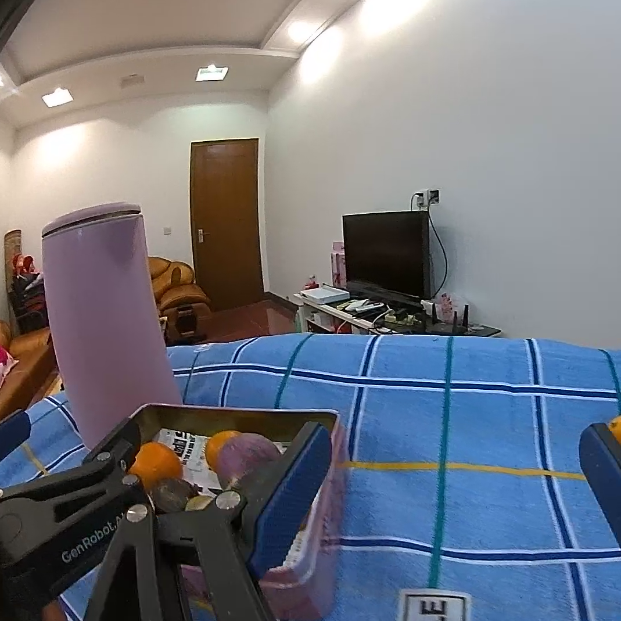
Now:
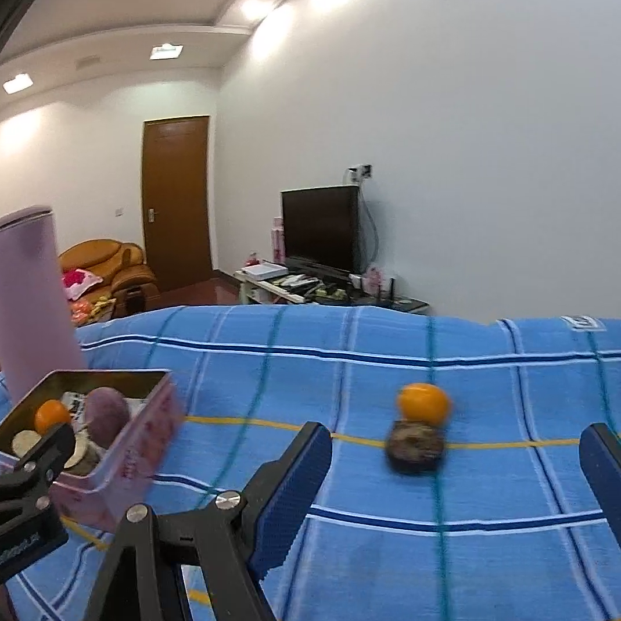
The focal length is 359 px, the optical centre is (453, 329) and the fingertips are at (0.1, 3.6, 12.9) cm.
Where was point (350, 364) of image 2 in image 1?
[544, 398]
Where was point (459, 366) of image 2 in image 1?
out of view
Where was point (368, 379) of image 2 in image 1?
[564, 412]
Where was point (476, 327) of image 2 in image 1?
out of view
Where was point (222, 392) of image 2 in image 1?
[394, 433]
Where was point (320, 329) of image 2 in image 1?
[503, 363]
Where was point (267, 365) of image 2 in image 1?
[449, 402]
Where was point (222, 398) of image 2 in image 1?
[397, 440]
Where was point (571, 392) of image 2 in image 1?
out of view
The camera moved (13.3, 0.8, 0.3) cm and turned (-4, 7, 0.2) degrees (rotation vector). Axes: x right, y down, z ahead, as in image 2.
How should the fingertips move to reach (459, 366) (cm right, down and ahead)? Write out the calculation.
In image 1: out of view, so can't triangulate
Estimated depth ≈ 31.2 cm
Right of the camera = (x − centre x) × depth / focal length = (459 − 453) × 31.2 / 359 = 0.5 cm
Down from the camera = (y − centre y) × depth / focal length = (366 − 329) × 31.2 / 359 = 3.2 cm
Offset = (right, down, depth) − fingertips = (0.5, 3.2, 31.2) − (0.1, 3.6, 12.9) = (0.4, -0.4, 18.3) cm
Between the fingers? no
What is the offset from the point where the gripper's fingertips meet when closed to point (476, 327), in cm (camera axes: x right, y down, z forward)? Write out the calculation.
In image 1: out of view, so can't triangulate
Estimated depth ≈ 34.3 cm
Right of the camera = (x − centre x) × depth / focal length = (476 − 453) × 34.3 / 359 = 2.2 cm
Down from the camera = (y − centre y) × depth / focal length = (327 − 329) × 34.3 / 359 = -0.2 cm
Offset = (right, down, depth) − fingertips = (2.2, -0.2, 34.3) − (0.1, 3.6, 12.9) = (2.1, -3.8, 21.4) cm
Between the fingers? no
